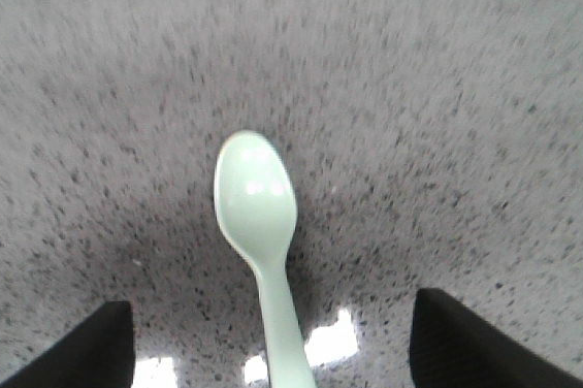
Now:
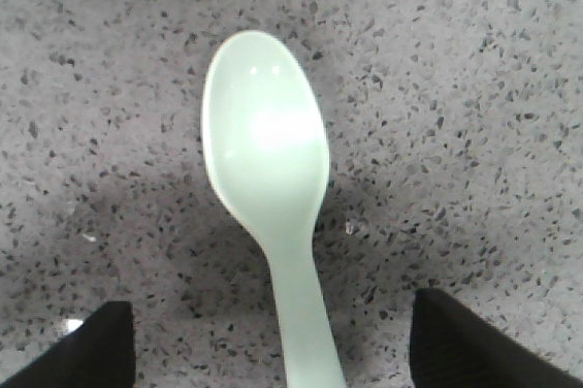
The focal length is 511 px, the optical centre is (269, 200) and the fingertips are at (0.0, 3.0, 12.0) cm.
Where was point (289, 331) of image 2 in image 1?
[271, 332]
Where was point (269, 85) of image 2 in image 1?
[257, 165]
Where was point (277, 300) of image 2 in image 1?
[262, 309]
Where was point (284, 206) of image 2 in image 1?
[266, 242]
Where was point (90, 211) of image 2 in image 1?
[138, 244]
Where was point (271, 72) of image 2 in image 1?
[259, 157]
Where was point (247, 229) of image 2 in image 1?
[242, 258]
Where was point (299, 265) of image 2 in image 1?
[278, 284]
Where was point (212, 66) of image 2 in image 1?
[221, 153]
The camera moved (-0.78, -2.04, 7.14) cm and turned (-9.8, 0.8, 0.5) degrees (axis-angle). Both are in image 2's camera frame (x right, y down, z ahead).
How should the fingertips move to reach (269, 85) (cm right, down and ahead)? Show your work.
In image 1: (257, 165)
Lens distortion: small
Corrected for the turn = (257, 165) rotated by (9.8, -0.8, -0.5) degrees = (249, 75)
Disparity in x = 249 - 269 = -20 px
Pixels from centre = 249 - 269 = -20 px
Depth = (focal length × move right - pixels from centre × move ahead) / disparity = (511 × (-0.78) - (-20) × 7.14) / (-20) = (-398.58 - (-142.8)) / (-20) = -255.78 / (-20) = 12.8 cm
Right of the camera = (x - centre x) × depth / focal length = (269 - 269) × 12.8 / 511 = 0.0 cm
Down from the camera = (y - centre y) × depth / focal length = (85 - 200) × 12.8 / 511 = -2.9 cm
From the fingertips = (right, down, depth) - fingertips = (0.0, -2.9, 12.8) - (0.0, 3.0, 12.0) = (0.0, -5.9, 0.8) cm
Between the fingers? no
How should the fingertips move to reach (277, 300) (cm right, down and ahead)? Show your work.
In image 1: (262, 309)
Lens distortion: small
Corrected for the turn = (262, 309) rotated by (9.8, -0.8, -0.5) degrees = (256, 220)
Disparity in y = 220 - 300 = -80 px
Pixels from centre = 220 - 200 = 20 px
Depth = (focal length × move down - pixels from centre × move ahead) / disparity = (511 × (-2.04) - 20 × 7.14) / (-80) = (-1042.44 - 142.8) / (-80) = -1185.24 / (-80) = 14.8 cm
Right of the camera = (x - centre x) × depth / focal length = (277 - 269) × 14.8 / 511 = 0.2 cm
Down from the camera = (y - centre y) × depth / focal length = (300 - 200) × 14.8 / 511 = 2.9 cm
From the fingertips = (right, down, depth) - fingertips = (0.2, 2.9, 14.8) - (0.0, 3.0, 12.0) = (0.2, -0.1, 2.8) cm
Between the fingers? no
